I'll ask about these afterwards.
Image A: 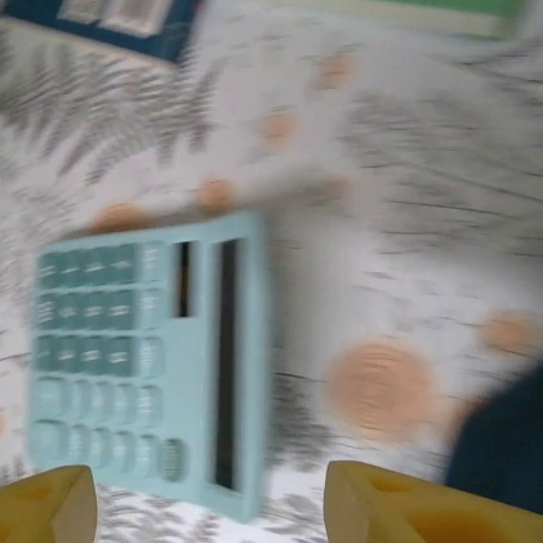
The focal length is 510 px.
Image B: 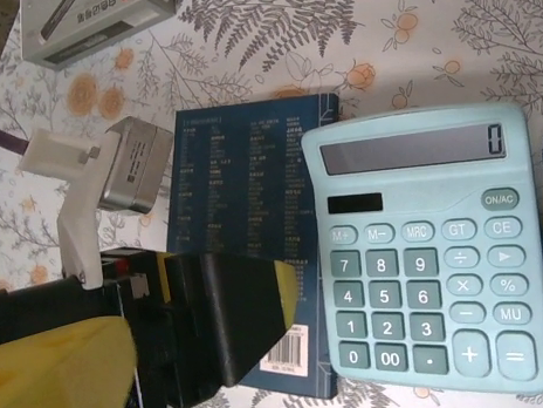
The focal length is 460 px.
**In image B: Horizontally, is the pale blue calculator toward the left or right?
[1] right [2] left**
1

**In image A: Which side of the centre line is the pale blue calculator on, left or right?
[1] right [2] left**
2

